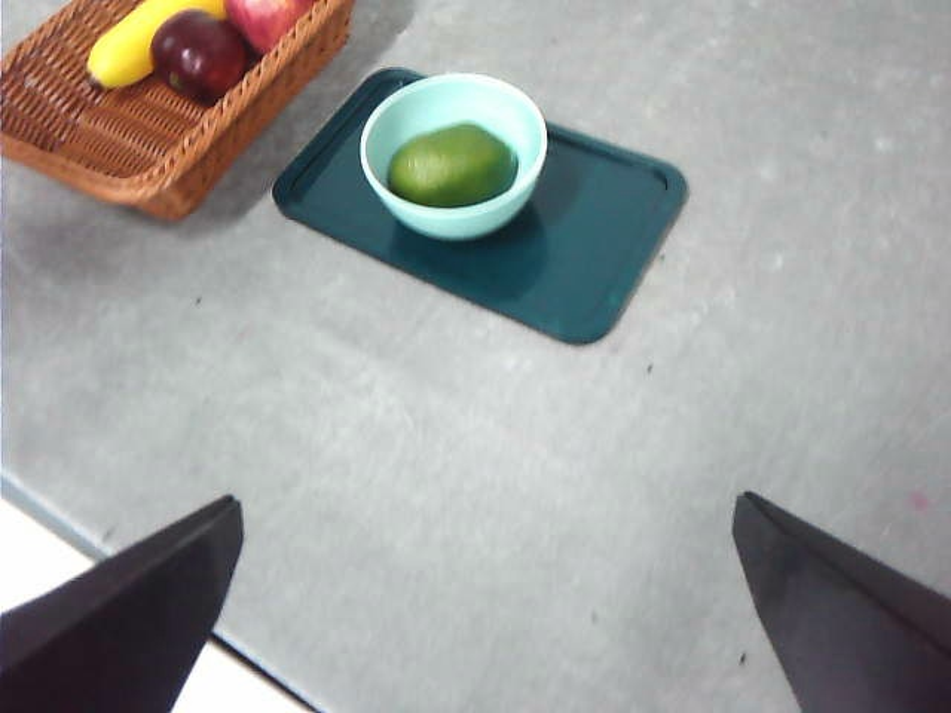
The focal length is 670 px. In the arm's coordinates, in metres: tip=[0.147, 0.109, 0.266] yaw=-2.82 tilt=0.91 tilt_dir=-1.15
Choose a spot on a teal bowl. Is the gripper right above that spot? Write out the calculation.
Teal bowl: pixel (448, 104)
Going straight down, the gripper lands at: (543, 667)
Offset right in the image ≈ -0.052 m
Offset up in the image ≈ 0.347 m
Image right, in the arm's axes = (cos(yaw), sin(yaw)) = (cos(-2.82), sin(-2.82)) = (-0.949, -0.316)
Image up, in the arm's axes = (-sin(yaw), cos(yaw)) = (0.316, -0.949)
Move = offset right × image right + offset up × image up = -0.052 × (-0.949, -0.316) + 0.347 × (0.316, -0.949) = (0.159, -0.313) m
Goal = tip + move = (0.147, 0.109) + (0.159, -0.313) = (0.306, -0.204) m
Length of the move = √(0.159² + (-0.313)²) = 0.351 m
Lined up (within 0.02 m)? 0.351 ≥ 0.02, so no
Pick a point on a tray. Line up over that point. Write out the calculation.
Tray: pixel (609, 239)
Going straight down, the gripper lands at: (543, 667)
Offset right in the image ≈ 0.055 m
Offset up in the image ≈ 0.265 m
Image right, in the arm's axes = (cos(yaw), sin(yaw)) = (cos(-2.82), sin(-2.82)) = (-0.949, -0.316)
Image up, in the arm's axes = (-sin(yaw), cos(yaw)) = (0.316, -0.949)
Move = offset right × image right + offset up × image up = 0.055 × (-0.949, -0.316) + 0.265 × (0.316, -0.949) = (0.032, -0.269) m
Goal = tip + move = (0.147, 0.109) + (0.032, -0.269) = (0.179, -0.160) m
Length of the move = √(0.032² + (-0.269)²) = 0.271 m
Lined up to begin with (within 0.02 m)? 0.271 ≥ 0.02, so no
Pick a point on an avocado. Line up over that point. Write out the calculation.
Avocado: pixel (453, 165)
Going straight down, the gripper lands at: (543, 667)
Offset right in the image ≈ -0.045 m
Offset up in the image ≈ 0.283 m
Image right, in the arm's axes = (cos(yaw), sin(yaw)) = (cos(-2.82), sin(-2.82)) = (-0.949, -0.316)
Image up, in the arm's axes = (-sin(yaw), cos(yaw)) = (0.316, -0.949)
Move = offset right × image right + offset up × image up = -0.045 × (-0.949, -0.316) + 0.283 × (0.316, -0.949) = (0.132, -0.254) m
Goal = tip + move = (0.147, 0.109) + (0.132, -0.254) = (0.279, -0.145) m
Length of the move = √(0.132² + (-0.254)²) = 0.286 m
Lined up to begin with (within 0.02 m)? 0.286 ≥ 0.02, so no
